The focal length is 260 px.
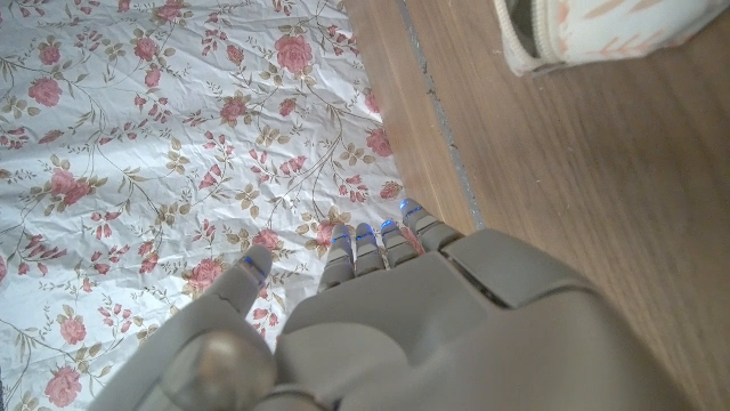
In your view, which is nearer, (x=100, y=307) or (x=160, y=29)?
(x=100, y=307)

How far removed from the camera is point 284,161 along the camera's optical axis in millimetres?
519

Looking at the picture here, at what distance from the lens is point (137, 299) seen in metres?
0.46

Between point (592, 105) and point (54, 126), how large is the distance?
88.7 centimetres

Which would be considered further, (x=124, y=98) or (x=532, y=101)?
(x=124, y=98)

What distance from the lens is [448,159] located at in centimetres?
28.1

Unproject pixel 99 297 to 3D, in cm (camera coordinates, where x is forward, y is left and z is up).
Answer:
(46.5, 47.2, -14.4)

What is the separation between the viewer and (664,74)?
0.301 ft

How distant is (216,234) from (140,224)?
0.493 feet

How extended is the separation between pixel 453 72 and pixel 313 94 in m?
0.40

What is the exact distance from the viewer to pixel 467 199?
0.27m

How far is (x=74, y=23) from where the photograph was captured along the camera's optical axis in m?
0.57

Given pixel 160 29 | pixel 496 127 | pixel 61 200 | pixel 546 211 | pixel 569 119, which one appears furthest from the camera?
pixel 160 29

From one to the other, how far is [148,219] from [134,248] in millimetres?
54

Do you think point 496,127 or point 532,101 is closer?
point 532,101

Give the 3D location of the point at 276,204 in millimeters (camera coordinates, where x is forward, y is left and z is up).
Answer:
(503, 163, 12)

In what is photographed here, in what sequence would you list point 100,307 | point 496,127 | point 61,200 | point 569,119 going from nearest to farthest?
point 569,119 < point 496,127 < point 100,307 < point 61,200

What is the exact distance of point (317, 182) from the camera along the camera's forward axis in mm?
507

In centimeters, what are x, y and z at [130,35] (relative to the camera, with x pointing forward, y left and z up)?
(56.8, 50.8, 35.8)

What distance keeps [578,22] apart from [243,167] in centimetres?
53.6

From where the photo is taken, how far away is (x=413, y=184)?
0.45 meters

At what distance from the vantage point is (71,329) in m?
0.47

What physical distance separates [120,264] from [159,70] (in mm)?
383
